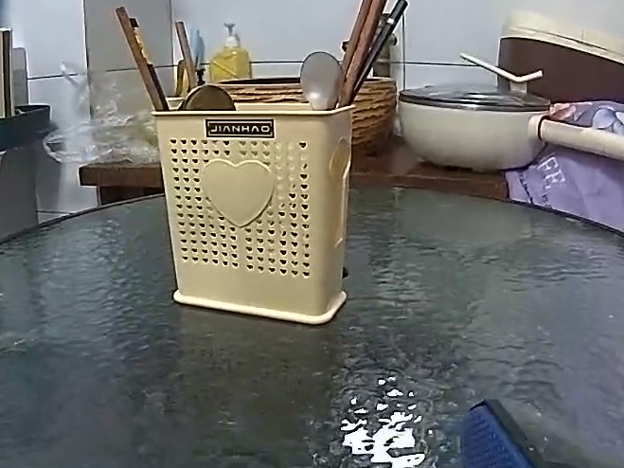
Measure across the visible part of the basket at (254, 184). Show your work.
Real size ≈ 15.8 cm
Edges: (246, 313), (254, 108)
Size in the image = √((254 - 246)² + (313 - 108)²) = 205 px
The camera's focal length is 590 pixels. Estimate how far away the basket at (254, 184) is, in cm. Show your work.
Depth = focal length × real size / size in the image = 590 × 15.8 / 205 = 45.5 cm
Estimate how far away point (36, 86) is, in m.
1.184
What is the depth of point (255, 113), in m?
0.396
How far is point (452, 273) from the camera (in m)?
0.511
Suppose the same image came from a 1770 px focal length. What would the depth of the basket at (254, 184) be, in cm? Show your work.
Depth = focal length × real size / size in the image = 1770 × 15.8 / 205 = 136.4 cm
